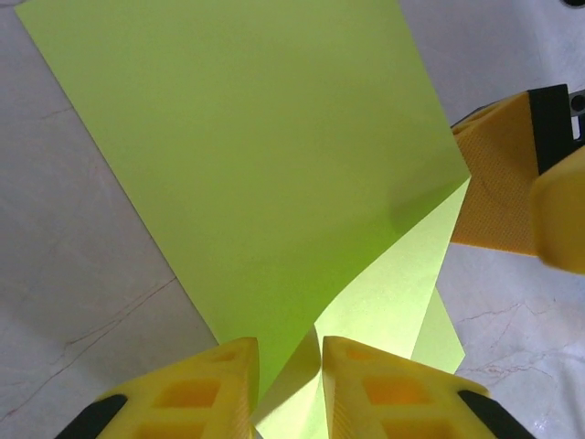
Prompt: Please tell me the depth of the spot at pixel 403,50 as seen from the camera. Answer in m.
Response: Roughly 0.16 m from the viewpoint.

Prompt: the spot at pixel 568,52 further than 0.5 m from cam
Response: No

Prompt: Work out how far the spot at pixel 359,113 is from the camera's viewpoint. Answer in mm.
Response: Depth: 142 mm.

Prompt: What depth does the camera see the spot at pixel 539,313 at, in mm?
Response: Somewhere near 218 mm.

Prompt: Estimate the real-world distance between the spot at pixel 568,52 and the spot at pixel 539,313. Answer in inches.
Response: ~8 in

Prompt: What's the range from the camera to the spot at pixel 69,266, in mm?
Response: Around 89 mm.

